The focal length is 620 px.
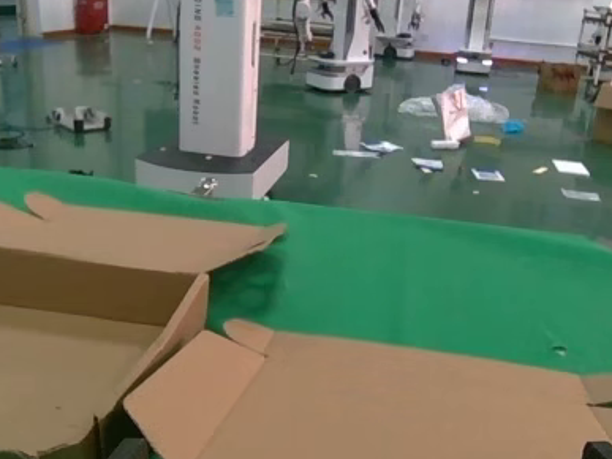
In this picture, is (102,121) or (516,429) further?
(102,121)

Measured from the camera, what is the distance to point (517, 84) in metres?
6.336

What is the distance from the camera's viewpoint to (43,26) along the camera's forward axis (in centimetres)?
648.4

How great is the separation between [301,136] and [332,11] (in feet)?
5.690

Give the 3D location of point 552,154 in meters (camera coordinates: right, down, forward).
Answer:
(1.677, -0.511, 4.151)

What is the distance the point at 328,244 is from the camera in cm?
68.6

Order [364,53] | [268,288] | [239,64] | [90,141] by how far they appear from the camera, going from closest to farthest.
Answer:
[268,288], [239,64], [90,141], [364,53]

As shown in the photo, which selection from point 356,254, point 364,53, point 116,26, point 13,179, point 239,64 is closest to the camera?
point 356,254

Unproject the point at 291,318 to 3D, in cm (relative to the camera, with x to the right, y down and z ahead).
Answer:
(-1.2, 7.7, 54.0)

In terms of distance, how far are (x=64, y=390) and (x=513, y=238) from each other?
20.49 inches

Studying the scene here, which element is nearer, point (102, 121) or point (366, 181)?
point (366, 181)

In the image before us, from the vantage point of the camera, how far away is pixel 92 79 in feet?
17.540

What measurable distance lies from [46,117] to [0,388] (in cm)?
412.4

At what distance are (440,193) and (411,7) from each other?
4.267m

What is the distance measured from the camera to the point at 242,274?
2.002ft

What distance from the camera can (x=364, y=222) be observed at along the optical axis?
0.752 m

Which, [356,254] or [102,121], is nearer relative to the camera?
[356,254]

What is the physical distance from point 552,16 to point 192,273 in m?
7.138

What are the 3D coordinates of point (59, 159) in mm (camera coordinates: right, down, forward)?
(-1366, -391, 3437)

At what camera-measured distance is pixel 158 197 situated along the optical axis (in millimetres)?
776

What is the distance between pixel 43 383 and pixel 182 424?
154 millimetres

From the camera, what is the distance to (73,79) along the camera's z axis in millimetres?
5302

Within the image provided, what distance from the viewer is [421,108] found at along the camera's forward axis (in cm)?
512.0
